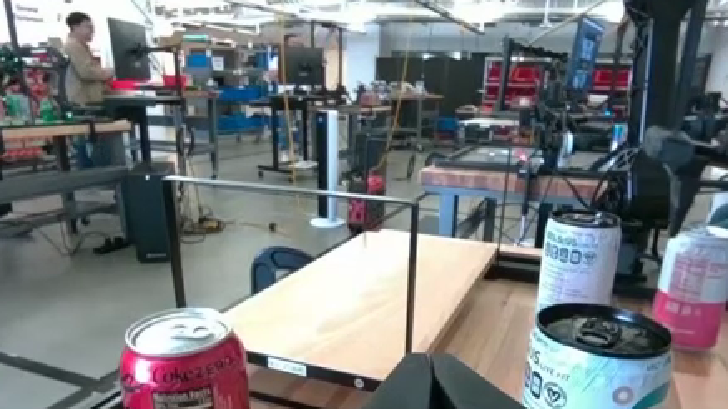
If you stood beside the camera facing the same way as the lens, which side is the pale can at (599, 356) on, right or left? Answer: Right
Is the left half of the image free of the pale can at (599, 356)? Answer: Yes
Moving the red can at (185, 389) the least distance sideways to touch a side border, which border, left or right, would it touch? Answer: Left
If the red can at (185, 389) were removed, would the number of items to the right of the gripper, from the camera's view, go down? Answer: No
